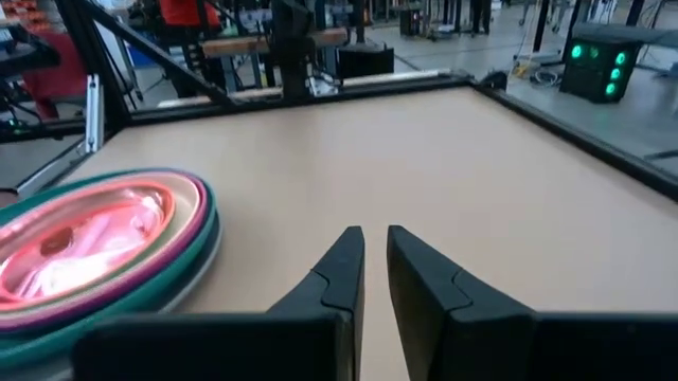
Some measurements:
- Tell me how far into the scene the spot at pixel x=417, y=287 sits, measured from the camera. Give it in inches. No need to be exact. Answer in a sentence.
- The picture puts the spot at pixel x=417, y=287 at a depth of 3 inches.
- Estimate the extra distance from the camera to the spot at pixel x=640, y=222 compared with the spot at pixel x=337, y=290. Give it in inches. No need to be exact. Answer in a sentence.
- From the viewpoint, the spot at pixel x=640, y=222 is farther than the spot at pixel x=337, y=290 by approximately 10 inches.
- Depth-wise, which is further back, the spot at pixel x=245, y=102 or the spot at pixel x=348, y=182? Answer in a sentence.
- When the spot at pixel x=245, y=102 and the spot at pixel x=348, y=182 are compared by camera distance, the farther is the spot at pixel x=245, y=102.
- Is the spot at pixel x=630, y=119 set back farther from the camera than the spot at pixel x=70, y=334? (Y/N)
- Y
